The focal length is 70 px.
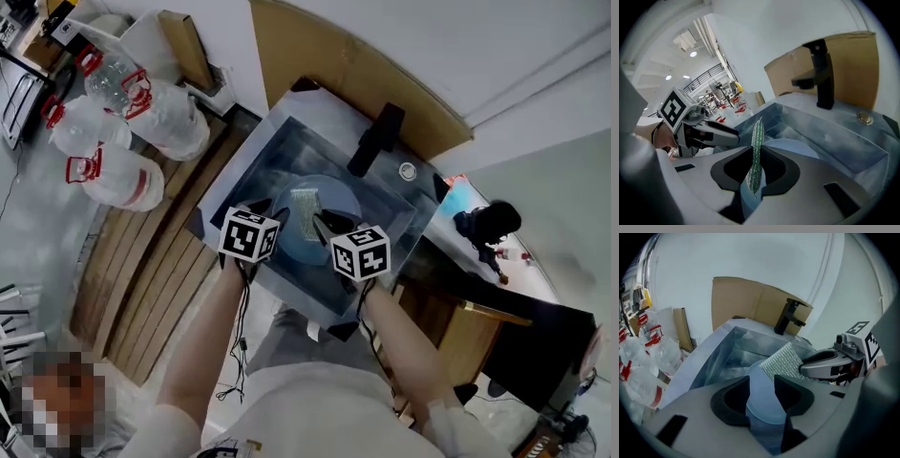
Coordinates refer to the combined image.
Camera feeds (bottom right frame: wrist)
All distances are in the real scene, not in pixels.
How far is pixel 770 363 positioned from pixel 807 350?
306 mm

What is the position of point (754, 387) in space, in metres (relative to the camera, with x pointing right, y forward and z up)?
(-0.021, 0.212, -0.157)

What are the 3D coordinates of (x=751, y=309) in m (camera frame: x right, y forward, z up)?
(-0.052, 0.338, 0.193)

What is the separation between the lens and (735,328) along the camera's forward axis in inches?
10.25

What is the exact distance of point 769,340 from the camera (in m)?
0.294

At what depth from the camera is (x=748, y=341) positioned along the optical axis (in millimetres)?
302

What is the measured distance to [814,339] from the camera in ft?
1.377

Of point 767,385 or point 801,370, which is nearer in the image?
point 801,370

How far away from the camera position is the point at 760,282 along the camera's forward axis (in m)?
0.262

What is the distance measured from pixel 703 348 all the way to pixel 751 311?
0.303 metres

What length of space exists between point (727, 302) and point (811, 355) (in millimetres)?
443

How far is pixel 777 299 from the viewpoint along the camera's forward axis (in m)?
0.306

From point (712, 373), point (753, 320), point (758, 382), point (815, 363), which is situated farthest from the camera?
point (753, 320)

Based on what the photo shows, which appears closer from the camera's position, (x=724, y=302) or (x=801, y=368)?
(x=801, y=368)

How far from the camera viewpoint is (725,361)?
25.1 cm

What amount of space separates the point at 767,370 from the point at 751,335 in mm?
183

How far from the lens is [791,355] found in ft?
0.420
